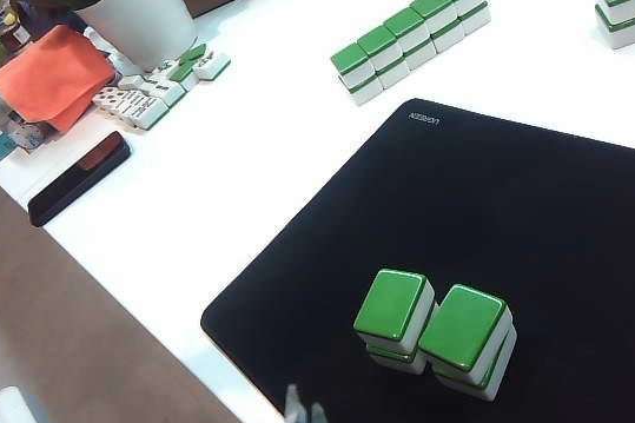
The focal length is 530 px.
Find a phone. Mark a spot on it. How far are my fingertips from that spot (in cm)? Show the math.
Where the fingertips would meet: pixel (306, 413), depth ≈ 9.6 cm
Phone: pixel (97, 164), depth ≈ 71.6 cm
Forward = object depth - fingertip depth = 71.6 - 9.6 = 62.0 cm
Right of the fingertips ≈ -33.6 cm
Down from the fingertips ≈ -9.1 cm
Straight-line distance = sqrt(forward^2 + right^2 + down^2) = sqrt(62.0^2 + (-33.6)^2 + (-9.1)^2) = 71.1 cm
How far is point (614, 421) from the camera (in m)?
0.267
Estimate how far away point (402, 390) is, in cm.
32.5
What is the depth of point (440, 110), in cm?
49.0
